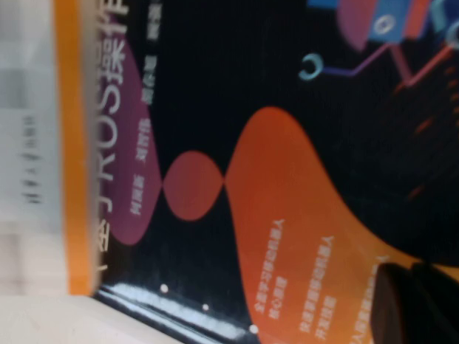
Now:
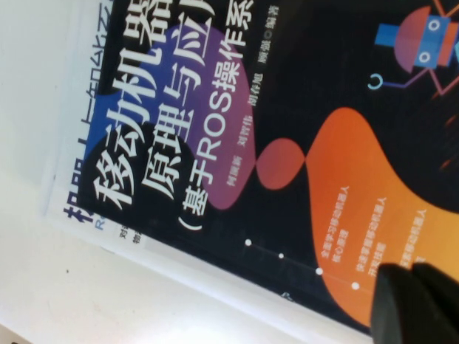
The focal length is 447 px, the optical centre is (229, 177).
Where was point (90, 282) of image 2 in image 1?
[21, 297]
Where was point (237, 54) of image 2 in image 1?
[119, 26]
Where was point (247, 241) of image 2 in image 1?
[163, 287]
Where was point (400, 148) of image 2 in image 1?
[351, 167]
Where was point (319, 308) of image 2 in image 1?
out of view
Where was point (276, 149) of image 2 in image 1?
[185, 166]
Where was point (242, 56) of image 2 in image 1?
[125, 30]
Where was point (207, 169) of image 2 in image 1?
[103, 192]
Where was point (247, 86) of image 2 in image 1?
[138, 75]
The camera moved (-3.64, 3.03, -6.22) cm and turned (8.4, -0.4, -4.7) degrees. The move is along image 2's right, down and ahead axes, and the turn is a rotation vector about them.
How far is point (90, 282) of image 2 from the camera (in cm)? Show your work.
Match in image 1: (21, 297)
Lens distortion: small
With the camera's turn undone = (21, 297) rotated by (-8.4, 0.4, 4.7) degrees = (2, 351)
Disparity in x = 2 - 90 = -88 px
Pixels from centre = 2 - 229 = -227 px
Depth = (focal length * move right - pixels from centre * move ahead) / disparity = (447 * (-3.64) - (-227) * (-6.22)) / (-88) = (-1627.08 - 1411.94) / (-88) = -3039.02 / (-88) = 34.5 cm
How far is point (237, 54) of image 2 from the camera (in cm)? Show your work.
Match in image 1: (119, 26)
Lens distortion: small
With the camera's turn undone = (119, 26) rotated by (-8.4, 0.4, 4.7) degrees = (136, 88)
Disparity in x = 136 - 237 = -101 px
Pixels from centre = 136 - 229 = -93 px
Depth = (focal length * move right - pixels from centre * move ahead) / disparity = (447 * (-3.64) - (-93) * (-6.22)) / (-101) = (-1627.08 - 578.46) / (-101) = -2205.54 / (-101) = 21.8 cm
